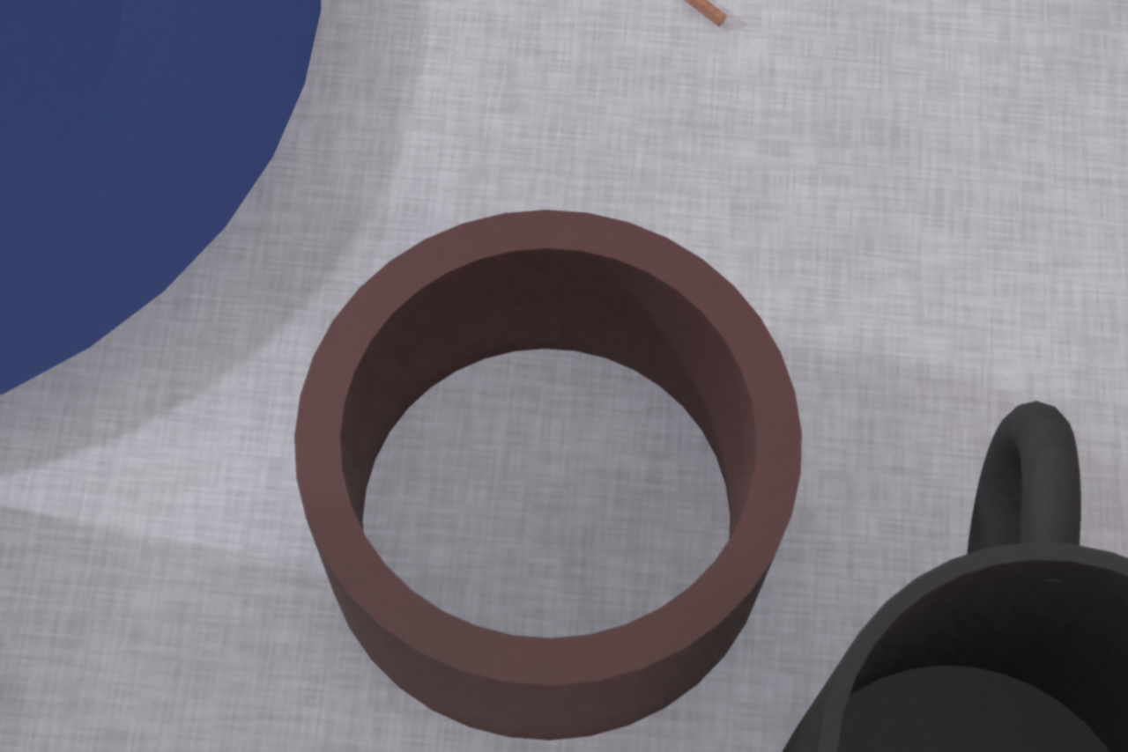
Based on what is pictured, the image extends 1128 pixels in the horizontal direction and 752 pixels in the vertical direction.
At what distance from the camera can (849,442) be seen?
1.243ft

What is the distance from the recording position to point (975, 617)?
322 mm

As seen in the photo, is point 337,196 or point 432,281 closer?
point 432,281

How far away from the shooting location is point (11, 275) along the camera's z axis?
14.91 inches

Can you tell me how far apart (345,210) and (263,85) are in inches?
1.28

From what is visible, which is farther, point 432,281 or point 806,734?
point 432,281

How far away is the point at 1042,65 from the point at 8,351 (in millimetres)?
240

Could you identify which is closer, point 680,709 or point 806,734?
point 806,734

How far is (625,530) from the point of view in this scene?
1.216 feet

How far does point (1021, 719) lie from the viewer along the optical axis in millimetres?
353

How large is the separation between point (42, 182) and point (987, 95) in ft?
0.70

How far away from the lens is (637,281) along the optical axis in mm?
346

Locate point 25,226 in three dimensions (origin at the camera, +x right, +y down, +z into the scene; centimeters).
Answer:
(-11.6, -3.2, 38.6)

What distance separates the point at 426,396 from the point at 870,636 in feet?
0.42

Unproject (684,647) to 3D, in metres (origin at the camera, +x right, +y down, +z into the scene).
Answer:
(0.021, 0.047, 0.312)

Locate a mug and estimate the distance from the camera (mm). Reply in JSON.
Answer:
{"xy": [995, 626], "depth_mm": 328}

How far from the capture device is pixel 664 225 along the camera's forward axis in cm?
39.8

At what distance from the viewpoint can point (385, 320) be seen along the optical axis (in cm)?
33.5
